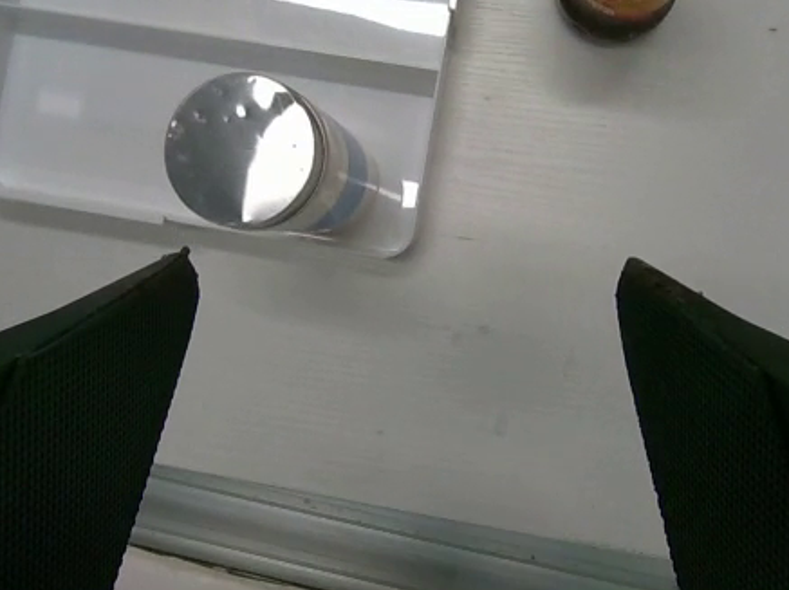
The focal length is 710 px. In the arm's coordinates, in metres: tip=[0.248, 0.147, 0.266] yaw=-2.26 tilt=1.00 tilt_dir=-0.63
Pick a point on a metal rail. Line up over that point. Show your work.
Metal rail: at (396, 545)
Going straight down, the gripper lands at: (463, 272)
Offset right in the picture ≈ -0.038 m
Offset up in the picture ≈ -0.152 m
Picture right, in the arm's axes = (cos(yaw), sin(yaw)) = (cos(-2.26), sin(-2.26)) = (-0.636, -0.772)
Picture up, in the arm's axes = (-sin(yaw), cos(yaw)) = (0.772, -0.636)
Move = offset right × picture right + offset up × picture up = -0.038 × (-0.636, -0.772) + (-0.152) × (0.772, -0.636) = (-0.093, 0.126) m
New position = tip + move = (0.248, 0.147) + (-0.093, 0.126) = (0.155, 0.273) m
Length of the move = √((-0.093)² + 0.126²) = 0.157 m
Lined up already (within 0.02 m)? 0.157 ≥ 0.02, so no
